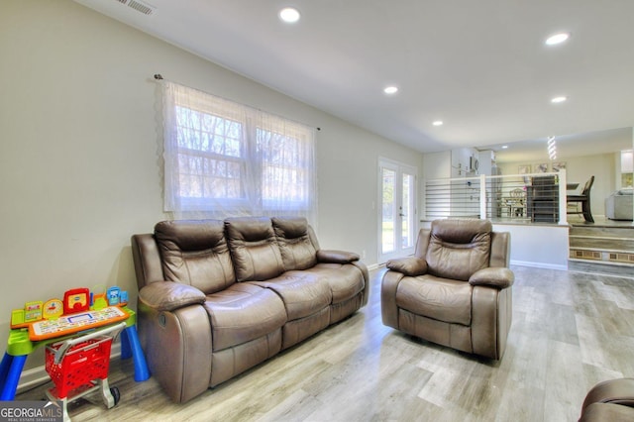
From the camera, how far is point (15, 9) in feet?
5.70

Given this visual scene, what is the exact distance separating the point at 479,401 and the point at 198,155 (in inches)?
109

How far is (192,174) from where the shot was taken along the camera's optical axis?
2.52 m

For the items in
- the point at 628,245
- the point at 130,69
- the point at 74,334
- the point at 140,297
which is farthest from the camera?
the point at 628,245

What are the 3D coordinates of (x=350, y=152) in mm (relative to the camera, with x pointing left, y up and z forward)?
(-543, 964, 4527)

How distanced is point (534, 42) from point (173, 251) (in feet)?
11.2

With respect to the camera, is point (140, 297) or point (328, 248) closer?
point (140, 297)

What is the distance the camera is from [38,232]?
1.81 metres

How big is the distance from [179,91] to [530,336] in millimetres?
3760

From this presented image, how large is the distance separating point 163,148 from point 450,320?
8.86 ft

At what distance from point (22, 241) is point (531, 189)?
306 inches

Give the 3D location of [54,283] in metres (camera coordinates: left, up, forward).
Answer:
(1.78, -0.49, 1.88)

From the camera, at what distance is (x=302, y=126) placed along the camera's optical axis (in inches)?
143

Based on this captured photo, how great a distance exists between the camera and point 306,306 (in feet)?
7.22

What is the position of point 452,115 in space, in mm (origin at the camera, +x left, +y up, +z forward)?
(-2062, 1458, 4223)

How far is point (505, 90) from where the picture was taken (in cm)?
331

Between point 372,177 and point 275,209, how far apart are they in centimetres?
238

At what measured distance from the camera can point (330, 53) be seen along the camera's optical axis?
254cm

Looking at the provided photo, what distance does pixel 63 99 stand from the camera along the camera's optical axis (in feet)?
6.27

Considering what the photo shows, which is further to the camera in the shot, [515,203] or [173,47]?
[515,203]

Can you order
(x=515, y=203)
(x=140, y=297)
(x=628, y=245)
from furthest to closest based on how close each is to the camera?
(x=515, y=203) > (x=628, y=245) > (x=140, y=297)

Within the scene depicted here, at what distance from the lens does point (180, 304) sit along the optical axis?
1617 mm

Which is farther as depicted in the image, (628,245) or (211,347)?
(628,245)
